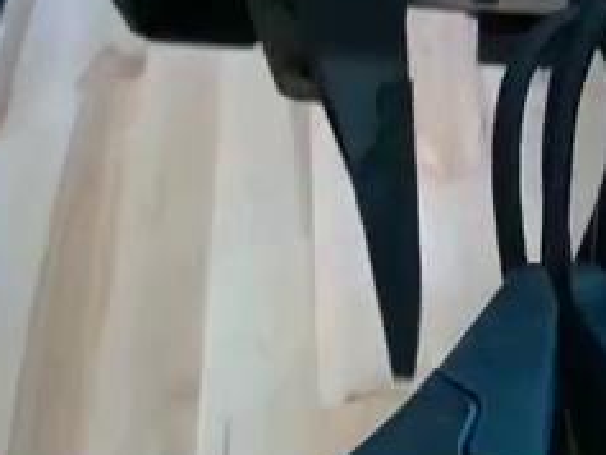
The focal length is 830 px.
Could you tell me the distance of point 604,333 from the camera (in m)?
0.08

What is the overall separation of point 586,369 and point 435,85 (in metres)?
0.33

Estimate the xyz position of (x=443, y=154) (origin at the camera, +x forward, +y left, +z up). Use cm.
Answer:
(37.4, -6.4, 3.3)

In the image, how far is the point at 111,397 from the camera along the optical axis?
35.3 cm

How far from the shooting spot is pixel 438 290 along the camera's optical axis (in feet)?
1.09

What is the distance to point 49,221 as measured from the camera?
423 mm

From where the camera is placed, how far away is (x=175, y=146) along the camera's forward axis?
16.87 inches

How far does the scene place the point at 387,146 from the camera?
146 mm

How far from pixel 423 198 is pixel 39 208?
18.5cm

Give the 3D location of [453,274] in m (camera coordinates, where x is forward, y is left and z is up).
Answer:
(0.336, -0.062, -0.019)

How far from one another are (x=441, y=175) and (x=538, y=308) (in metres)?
0.28

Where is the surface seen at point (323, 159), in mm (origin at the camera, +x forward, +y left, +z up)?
(394, -11, 32)

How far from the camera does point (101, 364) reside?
364mm

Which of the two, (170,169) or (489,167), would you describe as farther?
(170,169)

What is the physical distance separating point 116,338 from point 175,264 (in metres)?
0.04

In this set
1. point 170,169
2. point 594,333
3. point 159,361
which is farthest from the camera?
point 170,169

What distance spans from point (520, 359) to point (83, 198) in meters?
0.37

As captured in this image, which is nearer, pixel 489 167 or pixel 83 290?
pixel 489 167

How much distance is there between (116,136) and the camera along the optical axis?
44.5 cm

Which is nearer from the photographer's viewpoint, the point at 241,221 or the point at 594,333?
the point at 594,333

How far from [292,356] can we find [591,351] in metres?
0.26

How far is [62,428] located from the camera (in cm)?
35.1

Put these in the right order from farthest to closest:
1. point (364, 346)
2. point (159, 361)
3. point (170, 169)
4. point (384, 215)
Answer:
point (170, 169)
point (159, 361)
point (364, 346)
point (384, 215)
